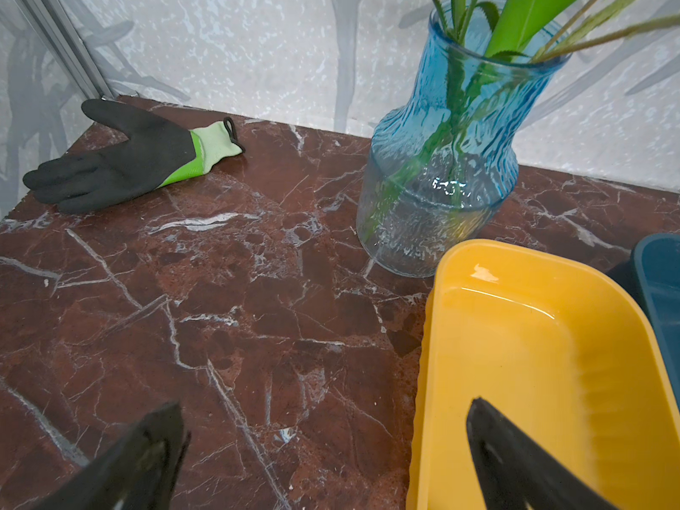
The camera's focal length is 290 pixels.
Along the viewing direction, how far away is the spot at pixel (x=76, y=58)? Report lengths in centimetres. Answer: 38.0
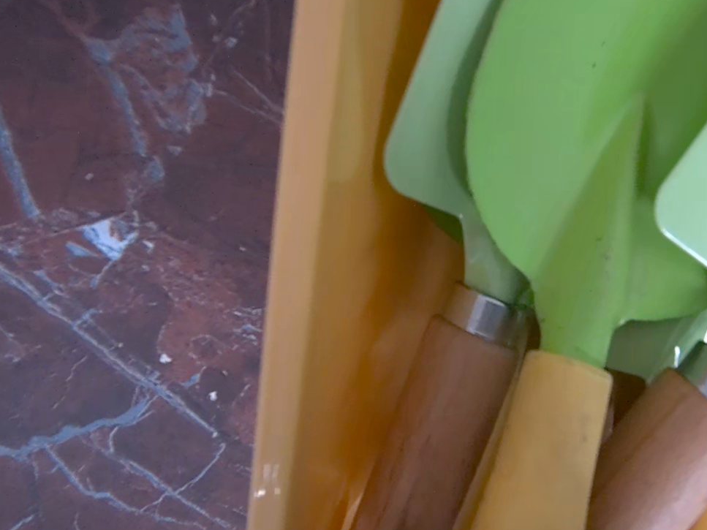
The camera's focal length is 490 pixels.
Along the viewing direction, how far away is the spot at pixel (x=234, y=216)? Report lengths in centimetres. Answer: 14.2
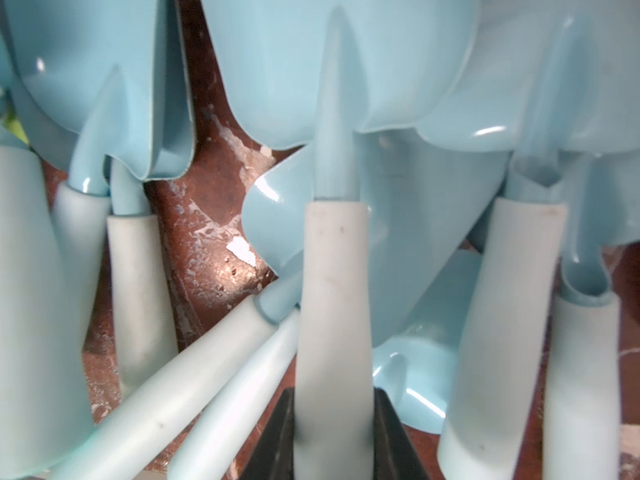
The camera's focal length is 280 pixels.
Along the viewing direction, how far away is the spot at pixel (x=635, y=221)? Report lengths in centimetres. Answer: 8.2
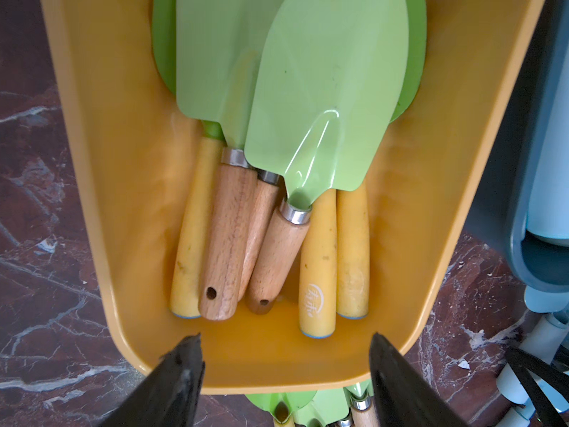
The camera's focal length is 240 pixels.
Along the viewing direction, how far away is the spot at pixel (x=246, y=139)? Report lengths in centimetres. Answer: 11.8
